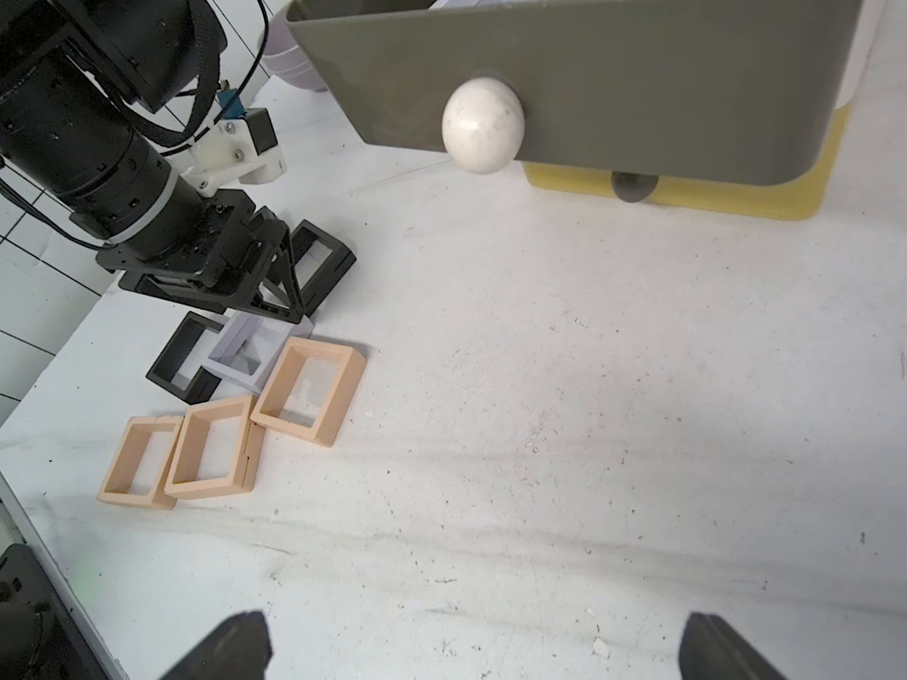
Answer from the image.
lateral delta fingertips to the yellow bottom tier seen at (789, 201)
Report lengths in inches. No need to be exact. That's 7 in right.
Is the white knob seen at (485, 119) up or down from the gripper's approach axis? Move the gripper up.
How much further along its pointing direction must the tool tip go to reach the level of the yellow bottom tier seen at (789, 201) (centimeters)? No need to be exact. Roughly 24 cm.
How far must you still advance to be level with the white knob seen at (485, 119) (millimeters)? Something like 113 mm.
